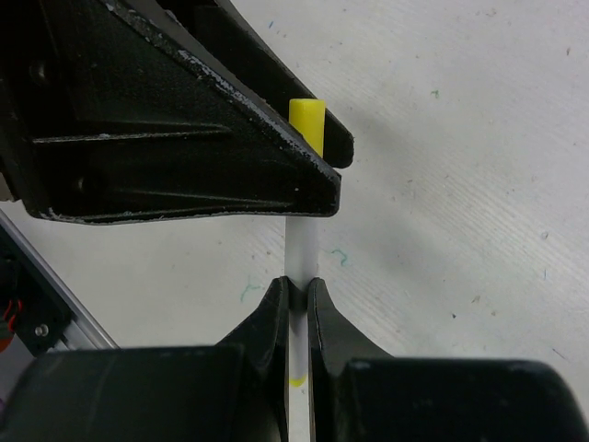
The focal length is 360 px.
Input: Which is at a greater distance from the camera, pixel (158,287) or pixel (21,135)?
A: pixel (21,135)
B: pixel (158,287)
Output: B: pixel (158,287)
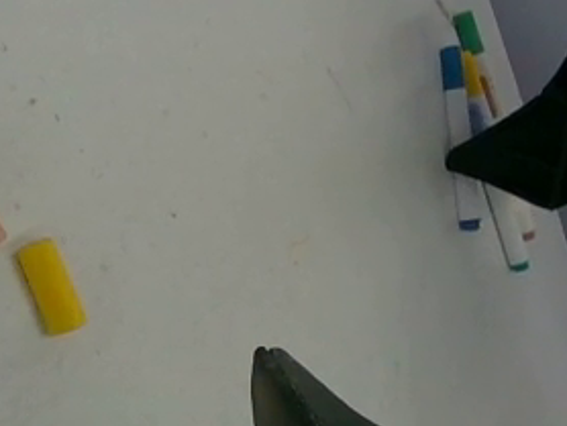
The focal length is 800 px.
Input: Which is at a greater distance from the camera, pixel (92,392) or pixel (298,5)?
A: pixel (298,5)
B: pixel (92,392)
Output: A: pixel (298,5)
